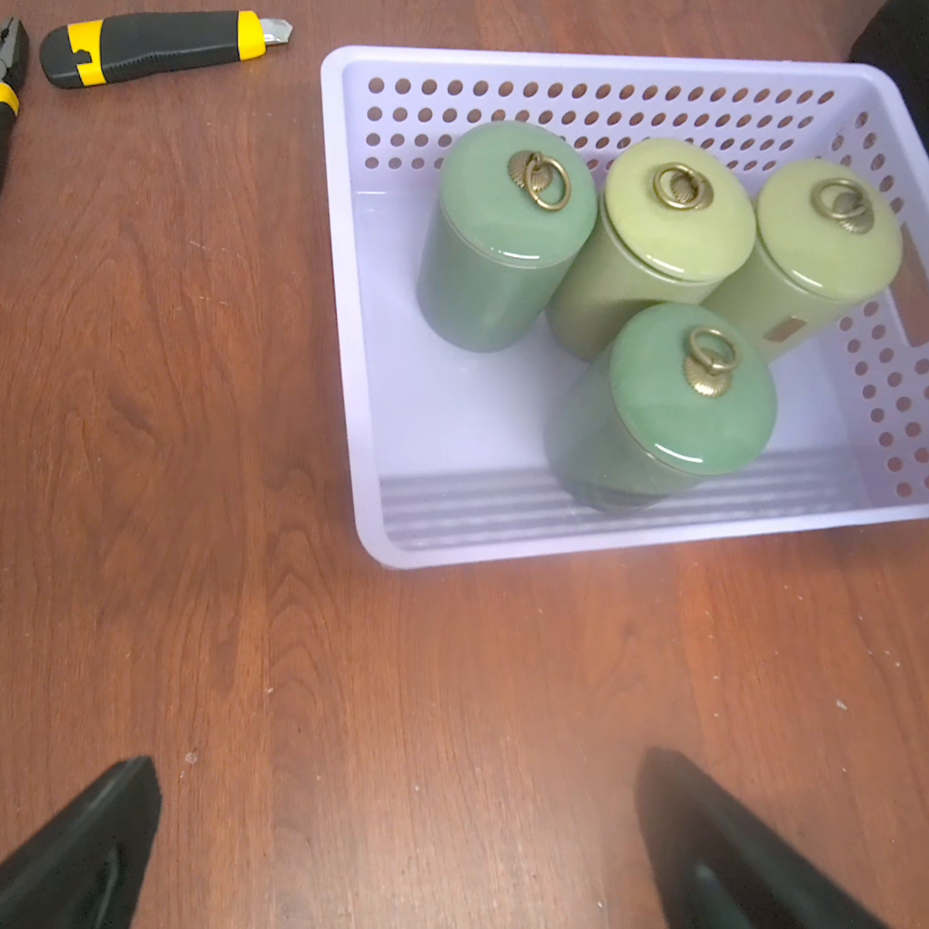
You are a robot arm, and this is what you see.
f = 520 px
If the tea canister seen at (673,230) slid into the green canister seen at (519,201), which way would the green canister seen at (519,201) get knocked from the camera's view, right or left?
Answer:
left
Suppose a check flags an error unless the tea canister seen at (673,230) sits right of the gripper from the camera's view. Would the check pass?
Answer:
yes
